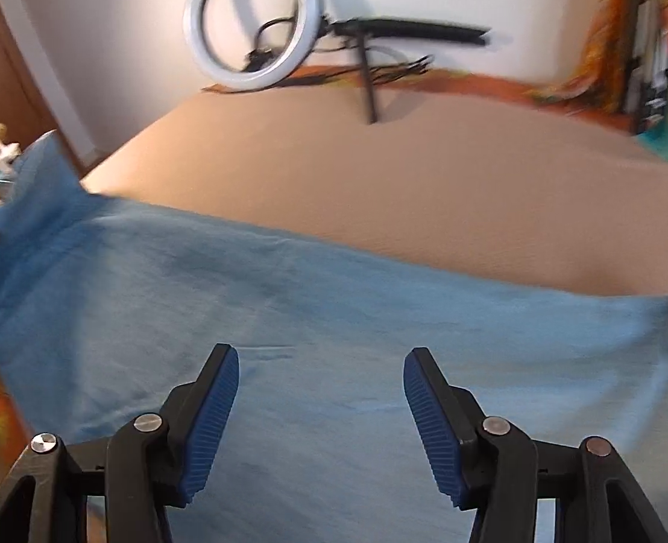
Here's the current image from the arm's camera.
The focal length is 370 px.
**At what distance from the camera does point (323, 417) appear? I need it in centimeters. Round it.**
approximately 18 centimeters

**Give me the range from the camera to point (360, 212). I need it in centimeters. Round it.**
approximately 28 centimeters

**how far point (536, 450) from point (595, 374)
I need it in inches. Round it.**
approximately 5 inches

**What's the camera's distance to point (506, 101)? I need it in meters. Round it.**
approximately 0.35 meters

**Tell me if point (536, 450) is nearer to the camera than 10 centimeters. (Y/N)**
Y

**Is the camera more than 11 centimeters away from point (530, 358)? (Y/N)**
Y

